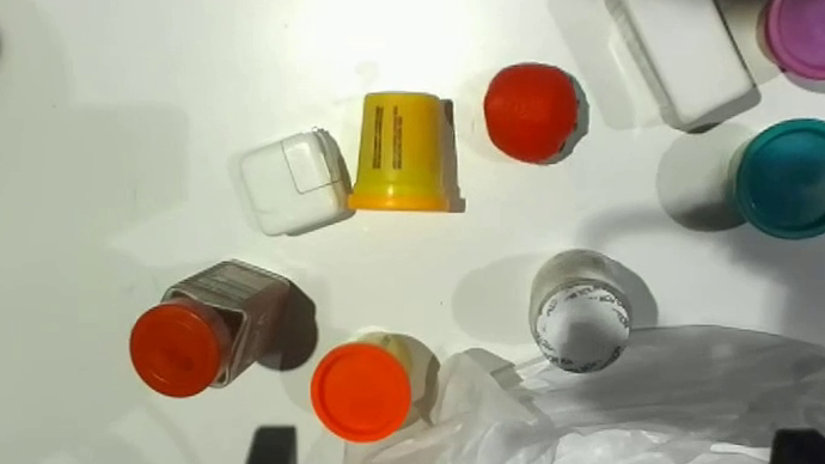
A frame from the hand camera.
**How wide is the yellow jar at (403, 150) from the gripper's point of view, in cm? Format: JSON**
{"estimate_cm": 4.0}

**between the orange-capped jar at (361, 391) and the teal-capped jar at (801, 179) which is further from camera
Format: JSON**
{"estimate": "orange-capped jar"}

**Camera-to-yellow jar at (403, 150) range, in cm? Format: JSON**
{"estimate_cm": 41.7}

